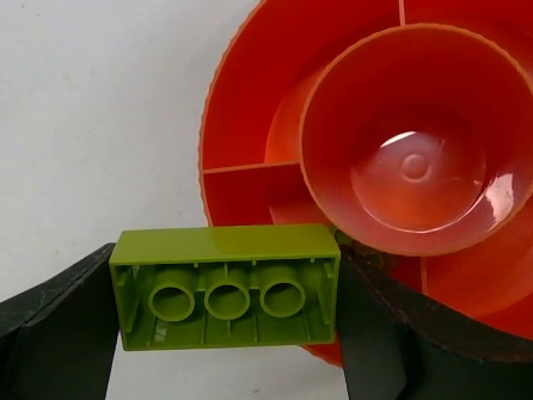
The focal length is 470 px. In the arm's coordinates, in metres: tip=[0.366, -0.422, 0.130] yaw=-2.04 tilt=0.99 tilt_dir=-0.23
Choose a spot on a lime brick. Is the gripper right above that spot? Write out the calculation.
Lime brick: at (226, 287)
Where the gripper would land: (226, 254)
Offset right in the image ≈ 0.005 m
Offset up in the image ≈ -0.009 m
Image right, in the arm's axes = (cos(yaw), sin(yaw)) = (cos(-2.04), sin(-2.04)) = (-0.452, -0.892)
Image up, in the arm's axes = (-sin(yaw), cos(yaw)) = (0.892, -0.452)
Move = offset right × image right + offset up × image up = 0.005 × (-0.452, -0.892) + (-0.009) × (0.892, -0.452) = (-0.010, 0.000) m
Goal = tip + move = (0.366, -0.422) + (-0.010, 0.000) = (0.356, -0.422) m
Distance to move = √((-0.010)² + 0.000²) = 0.010 m
Lined up (within 0.02 m)? 0.010 < 0.02, so yes
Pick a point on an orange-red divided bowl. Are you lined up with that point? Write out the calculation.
Orange-red divided bowl: at (253, 78)
Where the gripper would land: (226, 254)
Offset right in the image ≈ -0.002 m
Offset up in the image ≈ 0.068 m
Image right, in the arm's axes = (cos(yaw), sin(yaw)) = (cos(-2.04), sin(-2.04)) = (-0.452, -0.892)
Image up, in the arm's axes = (-sin(yaw), cos(yaw)) = (0.892, -0.452)
Move = offset right × image right + offset up × image up = -0.002 × (-0.452, -0.892) + 0.068 × (0.892, -0.452) = (0.062, -0.029) m
Goal = tip + move = (0.366, -0.422) + (0.062, -0.029) = (0.428, -0.451) m
Distance to move = √(0.062² + (-0.029)²) = 0.068 m
Lined up (within 0.02 m)? 0.068 ≥ 0.02, so no
